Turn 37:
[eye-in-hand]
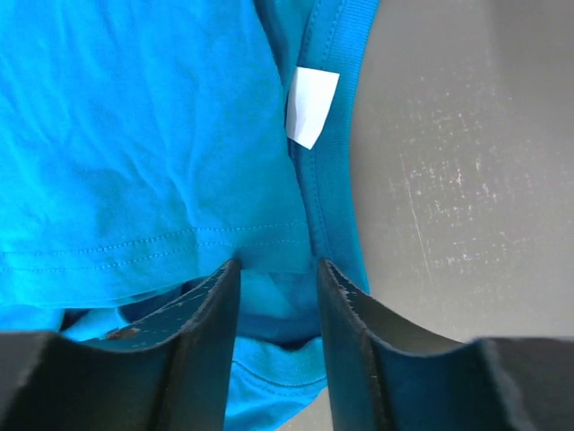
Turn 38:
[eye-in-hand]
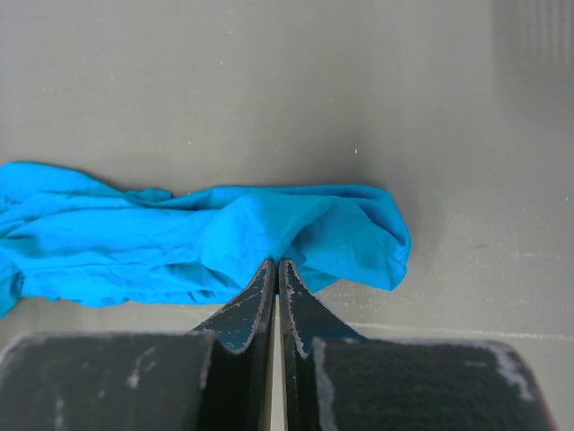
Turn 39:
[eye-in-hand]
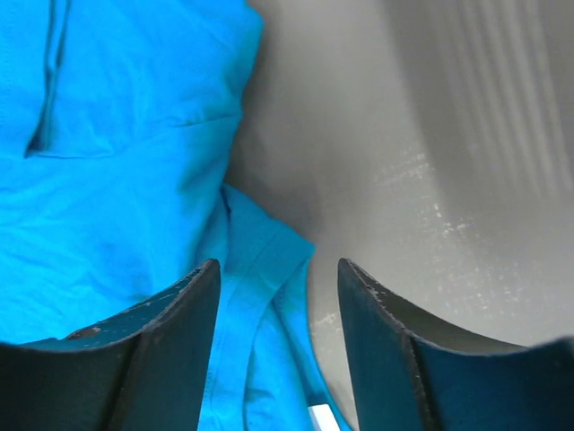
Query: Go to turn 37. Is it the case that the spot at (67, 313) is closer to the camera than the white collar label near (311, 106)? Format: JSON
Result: {"answer": false}
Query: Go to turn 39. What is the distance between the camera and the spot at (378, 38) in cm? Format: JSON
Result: {"answer_cm": 14}
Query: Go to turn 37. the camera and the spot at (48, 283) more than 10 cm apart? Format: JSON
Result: {"answer": true}
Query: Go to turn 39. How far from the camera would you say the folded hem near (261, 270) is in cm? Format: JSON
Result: {"answer_cm": 17}
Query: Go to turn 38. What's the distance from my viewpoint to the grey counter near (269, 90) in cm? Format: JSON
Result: {"answer_cm": 31}
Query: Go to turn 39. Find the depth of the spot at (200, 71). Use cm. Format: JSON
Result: {"answer_cm": 15}
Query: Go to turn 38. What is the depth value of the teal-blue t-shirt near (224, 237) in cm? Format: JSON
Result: {"answer_cm": 23}
